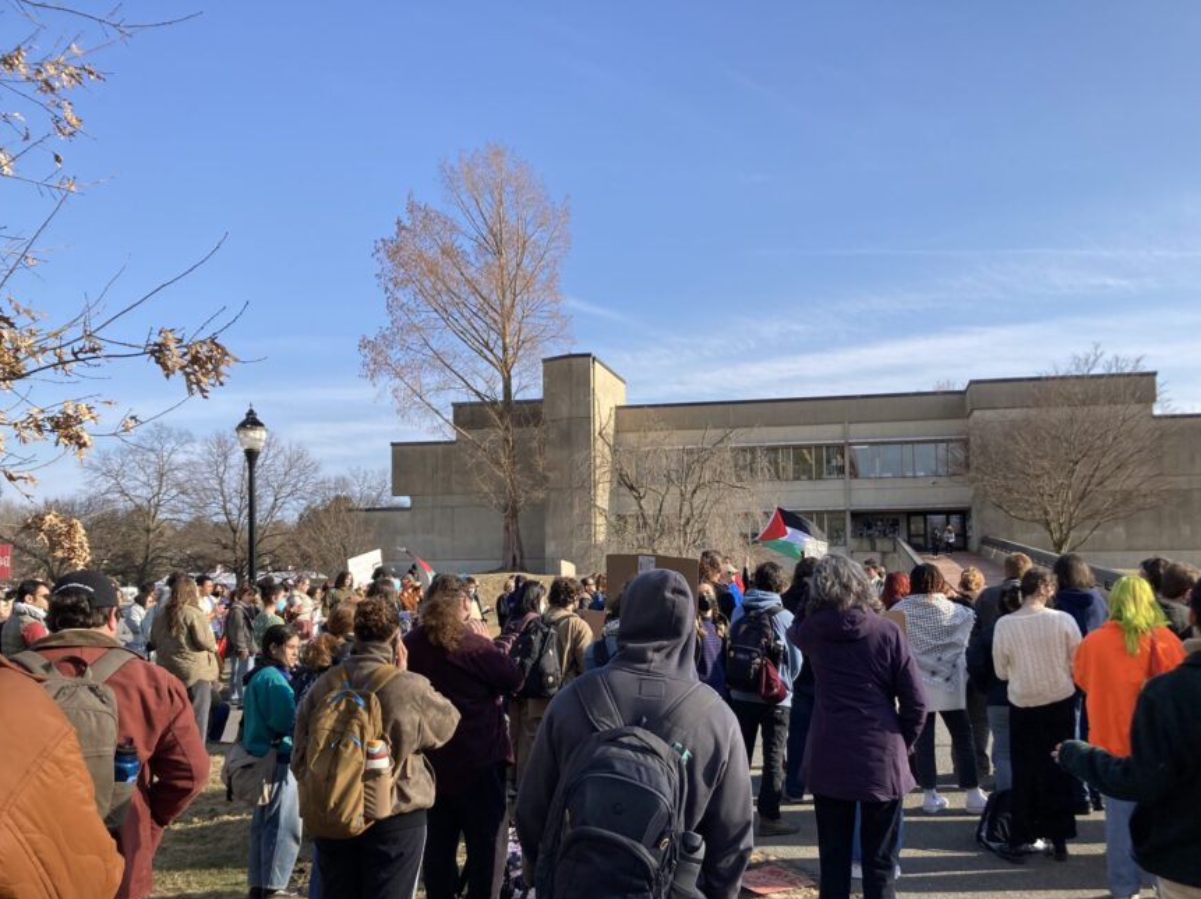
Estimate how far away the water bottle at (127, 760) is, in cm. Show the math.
Edge pixels: (127, 737), (127, 783)
Physical span ≈ 16.6 cm
Span in pixels = 783 - 737 = 46 px
Focal length ≈ 900 px
Depth = focal length * physical span / span in pixels = 900 * 16.6 / 46 = 324.8 cm
